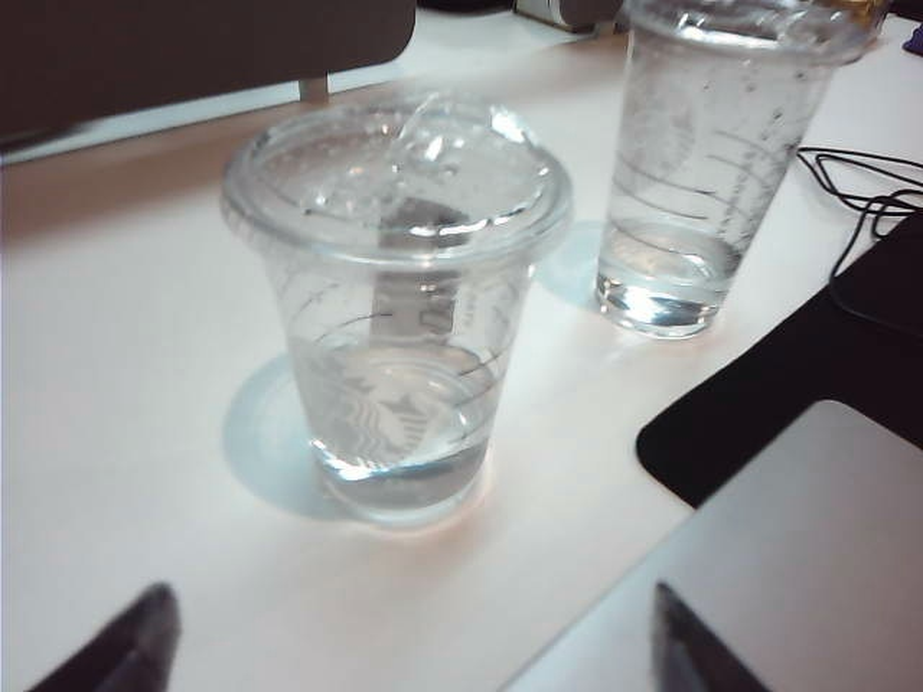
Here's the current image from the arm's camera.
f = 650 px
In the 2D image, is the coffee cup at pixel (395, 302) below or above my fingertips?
above
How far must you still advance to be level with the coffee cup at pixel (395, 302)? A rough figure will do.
9 centimeters
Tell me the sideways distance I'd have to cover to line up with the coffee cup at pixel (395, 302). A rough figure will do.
1 centimeter to the left
